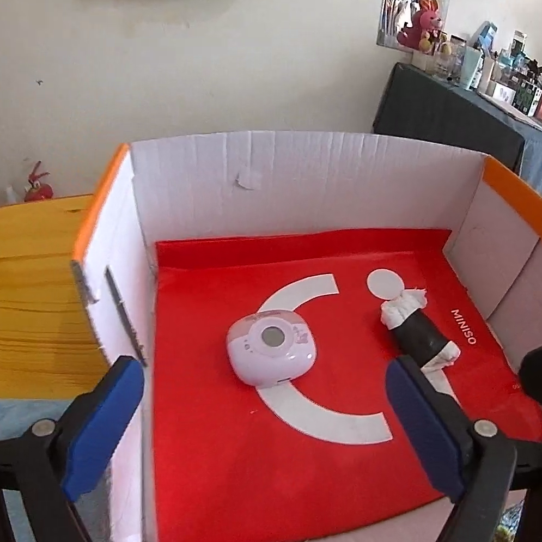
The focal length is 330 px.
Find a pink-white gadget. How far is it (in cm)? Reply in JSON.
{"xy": [270, 346], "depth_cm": 18.7}
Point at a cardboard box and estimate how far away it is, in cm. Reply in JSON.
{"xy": [515, 255], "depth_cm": 20.5}
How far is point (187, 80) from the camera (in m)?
1.004
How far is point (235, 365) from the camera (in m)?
0.188
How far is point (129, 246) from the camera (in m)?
0.188
